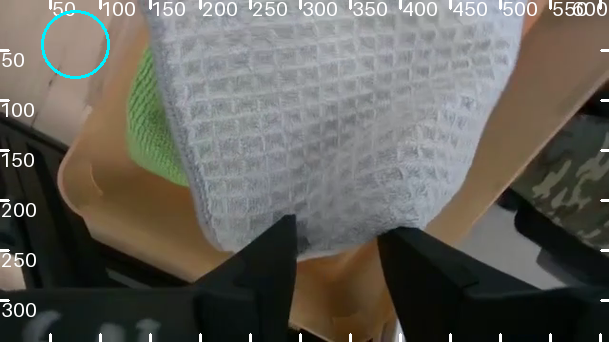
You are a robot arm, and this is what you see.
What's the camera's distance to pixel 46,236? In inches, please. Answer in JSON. {"estimate_in": 5.3}
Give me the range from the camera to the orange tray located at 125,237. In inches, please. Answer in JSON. {"estimate_in": 6.0}
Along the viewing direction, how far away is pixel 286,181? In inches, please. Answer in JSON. {"estimate_in": 4.3}
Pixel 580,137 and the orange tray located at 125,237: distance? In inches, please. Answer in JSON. {"estimate_in": 23.8}
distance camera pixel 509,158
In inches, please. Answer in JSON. {"estimate_in": 6.7}
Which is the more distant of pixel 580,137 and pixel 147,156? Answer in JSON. {"estimate": "pixel 580,137"}
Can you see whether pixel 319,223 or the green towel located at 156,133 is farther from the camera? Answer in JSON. {"estimate": "green towel located at 156,133"}
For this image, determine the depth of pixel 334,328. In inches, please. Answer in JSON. {"estimate_in": 7.5}
